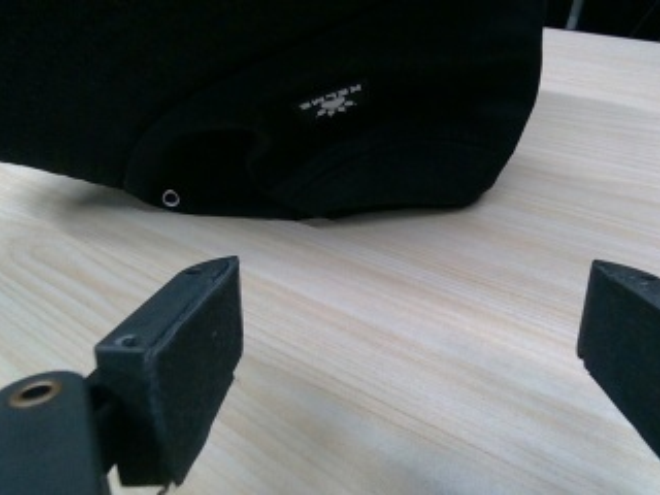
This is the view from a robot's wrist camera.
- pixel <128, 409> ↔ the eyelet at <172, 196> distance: 17.1 centimeters
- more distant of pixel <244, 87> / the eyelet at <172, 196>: The eyelet at <172, 196>
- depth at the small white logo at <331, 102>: 17.6 centimeters
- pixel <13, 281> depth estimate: 20.0 centimeters
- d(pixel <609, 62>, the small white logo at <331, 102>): 33.8 centimeters
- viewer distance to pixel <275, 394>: 15.0 centimeters
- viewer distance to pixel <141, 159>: 19.9 centimeters
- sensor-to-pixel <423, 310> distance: 17.4 centimeters
